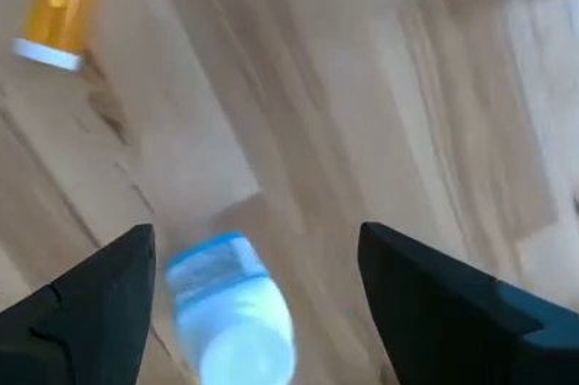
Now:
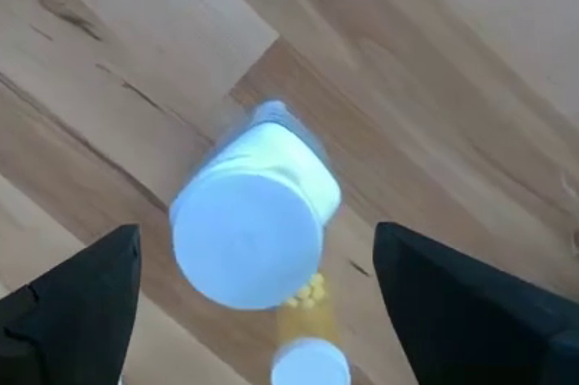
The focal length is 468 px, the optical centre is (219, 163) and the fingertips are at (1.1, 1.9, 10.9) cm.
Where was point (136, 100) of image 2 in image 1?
[135, 200]
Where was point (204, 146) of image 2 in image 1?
[176, 248]
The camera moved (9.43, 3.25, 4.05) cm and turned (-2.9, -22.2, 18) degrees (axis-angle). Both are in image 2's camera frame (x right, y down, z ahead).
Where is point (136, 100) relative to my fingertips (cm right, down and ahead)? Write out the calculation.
In image 1: (135, 200)
Lens distortion: small
With the camera's turn undone = (135, 200) rotated by (2.9, 22.2, -18) degrees = (328, 172)
Parallax in x = 328 - 136 = 192 px
Pixels from centre = 328 - 219 = 109 px
Depth = (focal length · move right - pixels from centre · move ahead) / parallax = (468 · 9.43 - 109 · 4.05) / 192 = (4413.24 - 441.45) / 192 = 3971.79 / 192 = 20.7 cm
Right of the camera = (x - centre x) · depth / focal length = (136 - 219) · 20.7 / 468 = -3.7 cm
Down from the camera = (y - centre y) · depth / focal length = (100 - 163) · 20.7 / 468 = -2.8 cm
Offset = (right, down, depth) - fingertips = (-3.7, -2.8, 20.7) - (1.1, 1.9, 10.9) = (-4.8, -4.7, 9.8) cm
Between the fingers? no
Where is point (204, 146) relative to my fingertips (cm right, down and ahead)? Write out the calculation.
In image 1: (176, 248)
Lens distortion: small
With the camera's turn undone = (176, 248) rotated by (2.9, 22.2, -18) degrees = (385, 208)
Parallax in x = 385 - 204 = 181 px
Pixels from centre = 385 - 219 = 166 px
Depth = (focal length · move right - pixels from centre · move ahead) / parallax = (468 · 9.43 - 166 · 4.05) / 181 = (4413.24 - 672.3) / 181 = 3740.94 / 181 = 20.7 cm
Right of the camera = (x - centre x) · depth / focal length = (204 - 219) · 20.7 / 468 = -0.7 cm
Down from the camera = (y - centre y) · depth / focal length = (146 - 163) · 20.7 / 468 = -0.8 cm
Offset = (right, down, depth) - fingertips = (-0.7, -0.8, 20.7) - (1.1, 1.9, 10.9) = (-1.8, -2.7, 9.8) cm
Between the fingers? no
